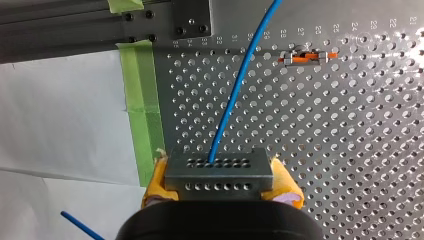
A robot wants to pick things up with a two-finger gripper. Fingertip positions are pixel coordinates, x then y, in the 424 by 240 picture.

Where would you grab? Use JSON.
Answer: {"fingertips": [[306, 36], [306, 76]]}

